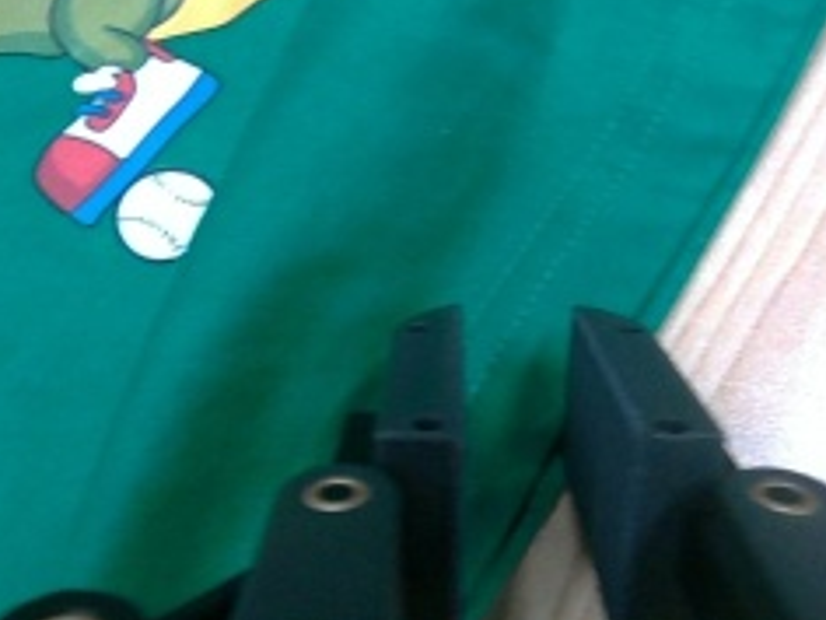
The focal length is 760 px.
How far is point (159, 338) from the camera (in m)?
0.113
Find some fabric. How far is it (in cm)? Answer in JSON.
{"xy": [75, 250], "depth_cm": 13.0}
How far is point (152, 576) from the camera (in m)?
0.088
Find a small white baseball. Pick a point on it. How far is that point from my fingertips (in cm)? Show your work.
Where the fingertips would meet: at (506, 352), depth ≈ 11.2 cm
Small white baseball: at (162, 208), depth ≈ 13.2 cm
Ahead = object depth − fingertip depth = 13.2 − 11.2 = 2.0 cm
Right of the fingertips ≈ -5.8 cm
Down from the fingertips ≈ -2.4 cm
Total distance = √(ahead² + right² + down²) = √(2.0² + (-5.8)² + (-2.4)²) = 6.6 cm
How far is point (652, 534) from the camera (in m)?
0.072
